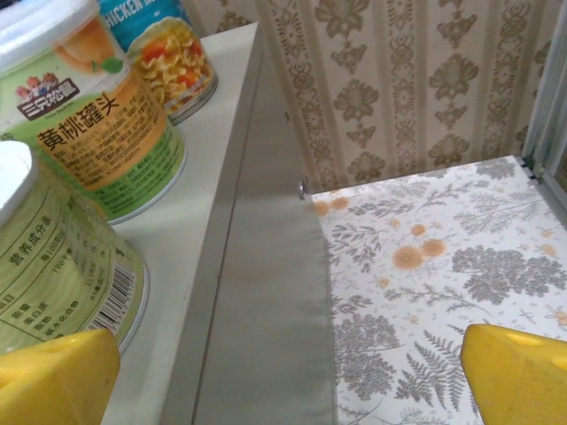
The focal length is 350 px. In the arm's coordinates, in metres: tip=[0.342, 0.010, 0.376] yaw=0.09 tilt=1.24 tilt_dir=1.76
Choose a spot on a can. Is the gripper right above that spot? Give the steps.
Can: at (154, 31)
Where the gripper would land: below the picture
Error right in the picture: about -0.062 m
Error up in the picture: about 0.166 m
Picture right, in the arm's axes = (cos(yaw), sin(yaw)) = (cos(0.09), sin(0.09)) = (0.996, 0.090)
Picture up, in the arm's axes = (-sin(yaw), cos(yaw)) = (-0.090, 0.996)
Move = error right * picture right + error up * picture up = -0.062 * (0.996, 0.090) + 0.166 * (-0.090, 0.996) = (-0.077, 0.160) m
Target = tip + move = (0.342, 0.010) + (-0.077, 0.160) = (0.265, 0.170) m
Length of the move = sqrt((-0.077)^2 + 0.160^2) = 0.178 m
Lined up (within 0.02 m)? 0.178 >= 0.02, so no
